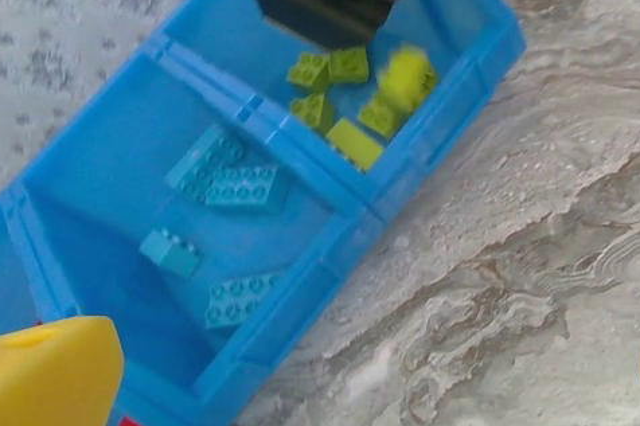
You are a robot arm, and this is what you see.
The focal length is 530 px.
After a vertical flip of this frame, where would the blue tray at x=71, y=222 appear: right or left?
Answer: Left.
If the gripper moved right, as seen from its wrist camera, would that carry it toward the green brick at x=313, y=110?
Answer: No.
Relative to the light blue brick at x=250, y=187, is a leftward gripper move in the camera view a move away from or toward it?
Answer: Toward.
